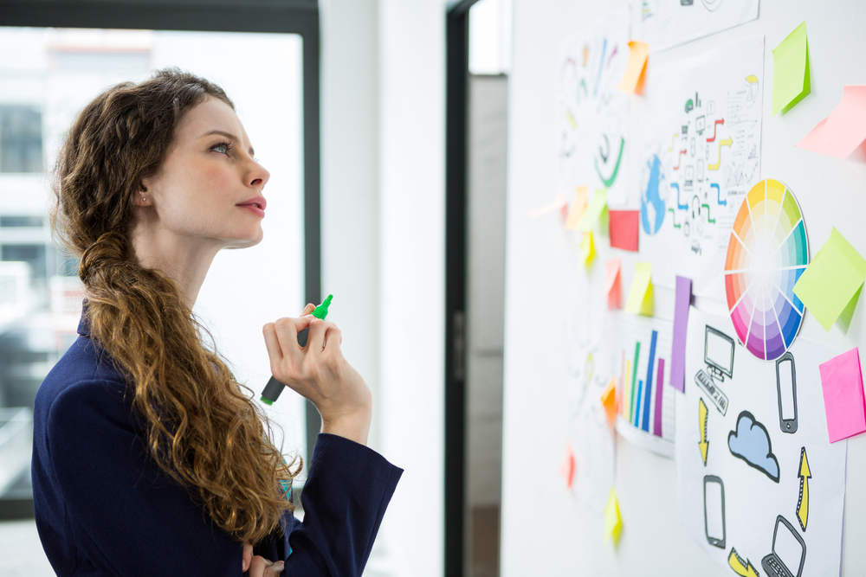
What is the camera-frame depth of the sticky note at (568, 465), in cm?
109.2
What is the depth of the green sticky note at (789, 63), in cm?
59.5
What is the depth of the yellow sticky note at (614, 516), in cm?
95.8
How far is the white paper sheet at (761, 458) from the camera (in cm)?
66.3
